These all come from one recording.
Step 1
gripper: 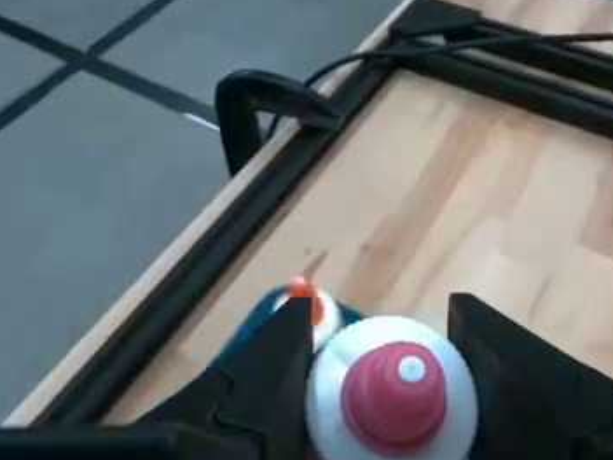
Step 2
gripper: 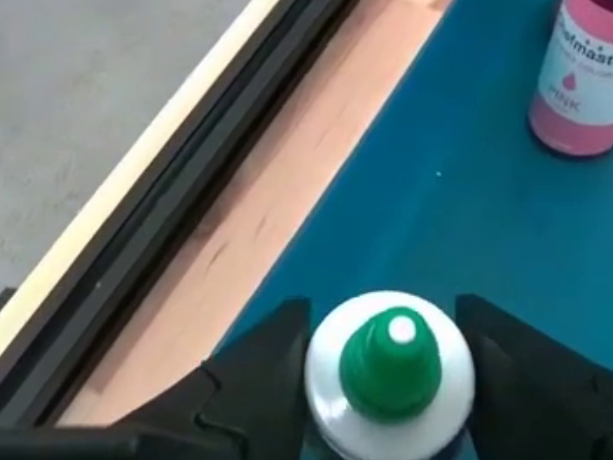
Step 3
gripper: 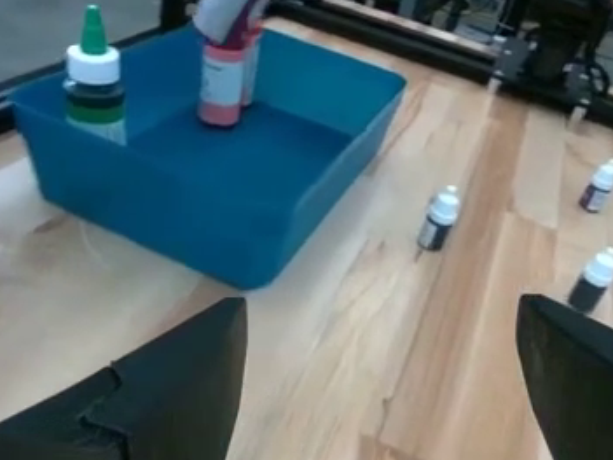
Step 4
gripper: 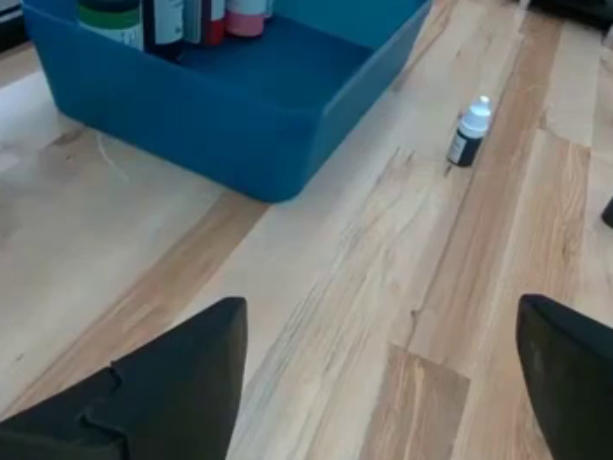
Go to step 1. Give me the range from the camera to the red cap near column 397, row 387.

Estimated at 7.8 cm.

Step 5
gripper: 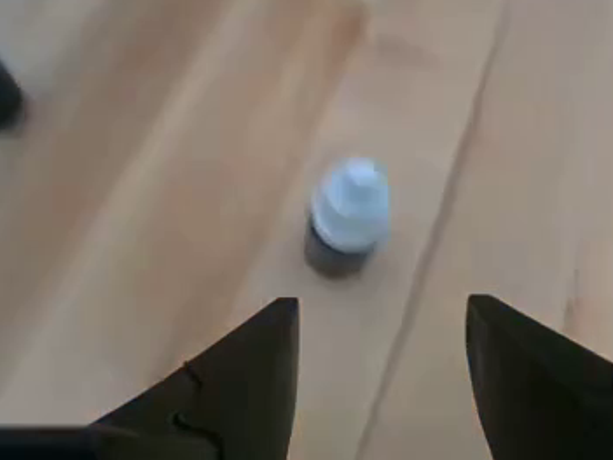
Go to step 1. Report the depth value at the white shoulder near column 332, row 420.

The white shoulder near column 332, row 420 sits about 8.3 cm away.

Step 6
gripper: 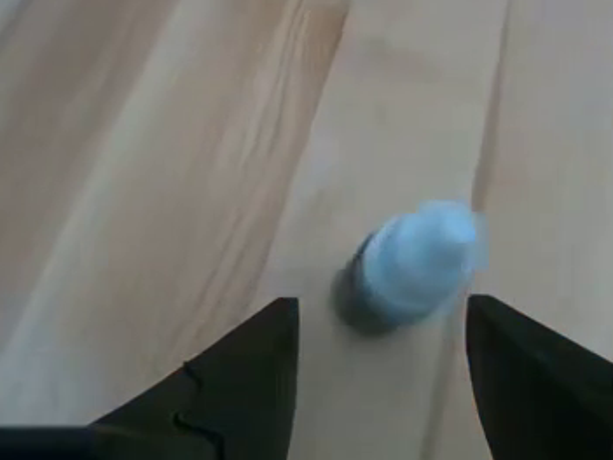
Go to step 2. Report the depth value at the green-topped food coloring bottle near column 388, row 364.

Close to 7.8 cm.

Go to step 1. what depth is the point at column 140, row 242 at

Approximately 139.5 cm.

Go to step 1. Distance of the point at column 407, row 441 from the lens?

8.0 cm.

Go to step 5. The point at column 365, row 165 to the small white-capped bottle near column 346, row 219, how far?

Looks like 1.4 cm.

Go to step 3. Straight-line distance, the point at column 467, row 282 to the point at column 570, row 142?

Around 32.7 cm.

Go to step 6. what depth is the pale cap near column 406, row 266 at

The camera is 11.0 cm from the pale cap near column 406, row 266.

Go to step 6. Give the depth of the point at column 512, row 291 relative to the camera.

Roughly 13.4 cm.

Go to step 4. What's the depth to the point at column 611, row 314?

30.5 cm, roughly.

